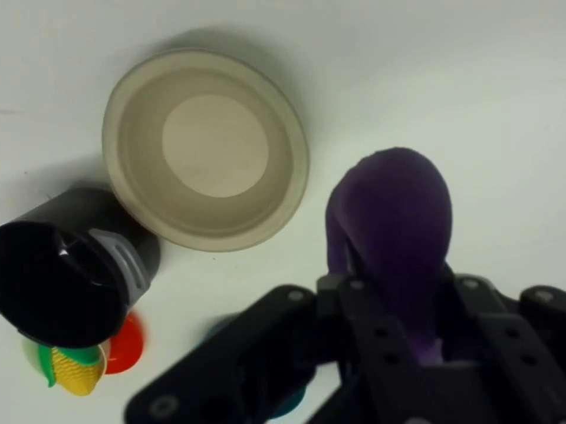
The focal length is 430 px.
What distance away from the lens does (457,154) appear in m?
0.343

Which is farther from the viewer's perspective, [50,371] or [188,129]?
[50,371]

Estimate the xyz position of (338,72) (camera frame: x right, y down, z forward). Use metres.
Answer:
(0.042, -0.106, 0.325)

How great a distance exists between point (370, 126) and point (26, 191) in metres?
0.300

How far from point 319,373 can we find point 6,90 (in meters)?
0.383

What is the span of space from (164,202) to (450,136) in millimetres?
236

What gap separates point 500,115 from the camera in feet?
1.074

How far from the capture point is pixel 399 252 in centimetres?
14.3

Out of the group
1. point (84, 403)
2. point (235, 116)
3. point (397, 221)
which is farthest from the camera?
point (84, 403)

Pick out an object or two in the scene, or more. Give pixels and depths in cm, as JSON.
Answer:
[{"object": "white bowl", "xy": [205, 146], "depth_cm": 36.0}, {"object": "purple plushie", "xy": [395, 206], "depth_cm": 14.7}, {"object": "black pot", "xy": [52, 283], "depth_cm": 37.3}]

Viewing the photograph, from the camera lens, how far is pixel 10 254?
34.3cm

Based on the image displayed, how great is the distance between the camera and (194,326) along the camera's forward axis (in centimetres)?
43.9

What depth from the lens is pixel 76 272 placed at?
0.395m

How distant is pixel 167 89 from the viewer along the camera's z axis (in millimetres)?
329

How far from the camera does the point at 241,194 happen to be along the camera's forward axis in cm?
37.3

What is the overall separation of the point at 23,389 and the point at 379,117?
0.484 meters

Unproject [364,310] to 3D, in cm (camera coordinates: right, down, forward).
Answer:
(2.1, 2.5, 11.1)

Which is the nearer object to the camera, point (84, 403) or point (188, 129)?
point (188, 129)
